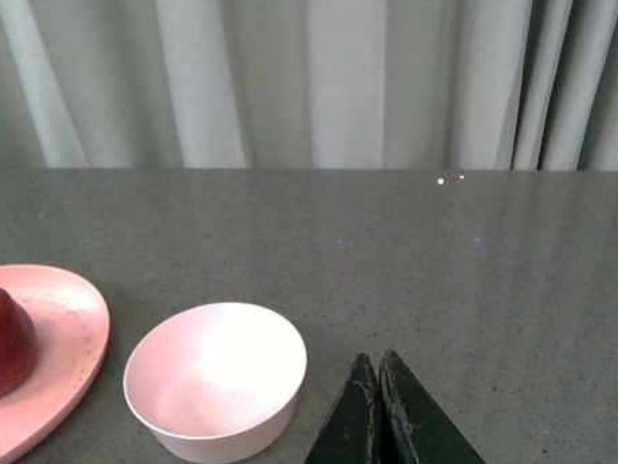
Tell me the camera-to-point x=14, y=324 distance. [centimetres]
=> Approximately 40.4 centimetres.
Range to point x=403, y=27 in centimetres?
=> Looks like 62.4 centimetres.
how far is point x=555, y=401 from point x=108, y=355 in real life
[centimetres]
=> Around 35.0 centimetres.
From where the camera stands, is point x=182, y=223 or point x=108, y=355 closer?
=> Point x=108, y=355 is in front.
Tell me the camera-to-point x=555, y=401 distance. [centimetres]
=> About 38.6 centimetres from the camera.
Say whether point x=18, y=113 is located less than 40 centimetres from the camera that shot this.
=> no
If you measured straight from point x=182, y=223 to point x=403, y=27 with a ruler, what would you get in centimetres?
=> Approximately 33.8 centimetres.
